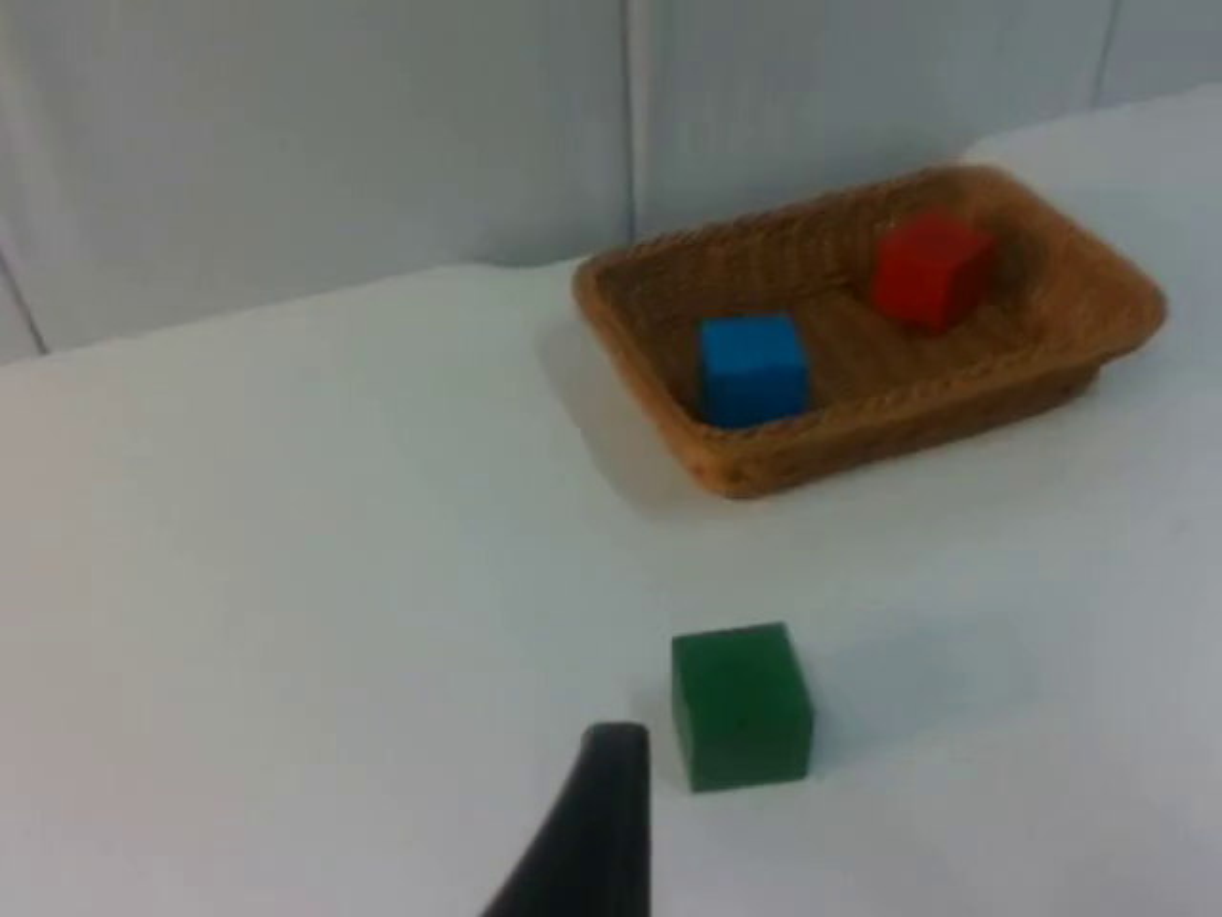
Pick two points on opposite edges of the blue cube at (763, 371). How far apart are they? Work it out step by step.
Real size ~ 5.4 cm
Edges: (703, 374), (808, 369)
Size in the image = sqrt((808 - 703)**2 + (374 - 369)**2) = 105 px
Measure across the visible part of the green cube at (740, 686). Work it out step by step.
Real size ~ 6.3 cm
Edges: (733, 631), (753, 784)
Size in the image = sqrt((753 - 733)**2 + (784 - 631)**2) = 154 px
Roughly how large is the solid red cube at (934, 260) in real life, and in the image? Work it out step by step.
Real size ~ 6.8 cm
Edges: (917, 325), (947, 214)
Size in the image = sqrt((947 - 917)**2 + (325 - 214)**2) = 115 px
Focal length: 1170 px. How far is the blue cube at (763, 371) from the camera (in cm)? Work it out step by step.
Distance from the camera = focal length * real size / size in the image = 1170 * 5.4 / 105 = 60.2 cm
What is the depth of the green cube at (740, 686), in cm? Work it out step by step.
Distance from the camera = focal length * real size / size in the image = 1170 * 6.3 / 154 = 47.9 cm
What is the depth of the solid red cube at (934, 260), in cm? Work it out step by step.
Distance from the camera = focal length * real size / size in the image = 1170 * 6.8 / 115 = 69.2 cm
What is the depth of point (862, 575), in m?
0.576
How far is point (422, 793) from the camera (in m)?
0.492
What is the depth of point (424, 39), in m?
0.698
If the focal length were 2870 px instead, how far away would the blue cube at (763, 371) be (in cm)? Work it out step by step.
Distance from the camera = focal length * real size / size in the image = 2870 * 5.4 / 105 = 147.6 cm
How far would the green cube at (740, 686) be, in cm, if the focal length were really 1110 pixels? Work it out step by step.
Distance from the camera = focal length * real size / size in the image = 1110 * 6.3 / 154 = 45.4 cm
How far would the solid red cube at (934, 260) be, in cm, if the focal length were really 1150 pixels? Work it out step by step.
Distance from the camera = focal length * real size / size in the image = 1150 * 6.8 / 115 = 68.0 cm
